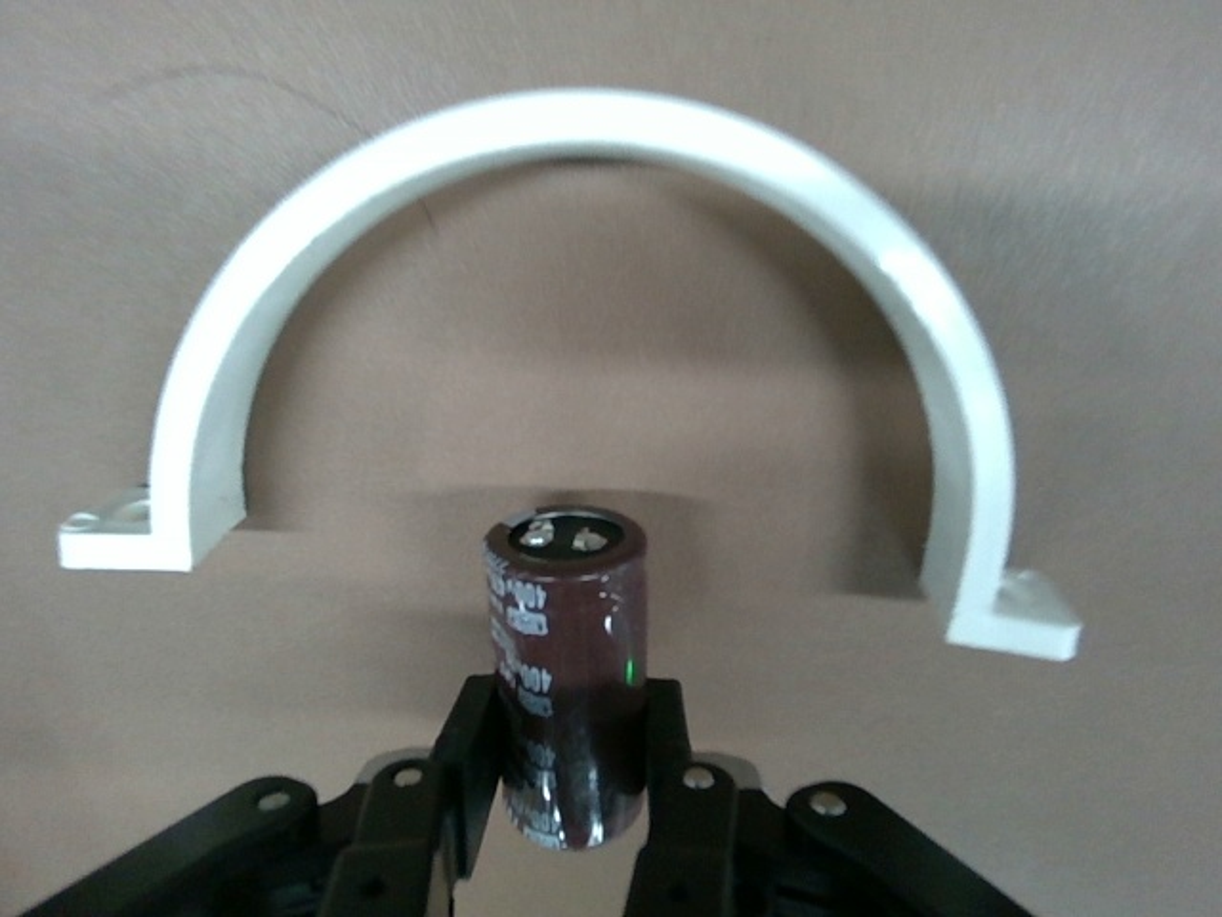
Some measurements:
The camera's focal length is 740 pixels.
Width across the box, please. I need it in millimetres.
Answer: no box in view
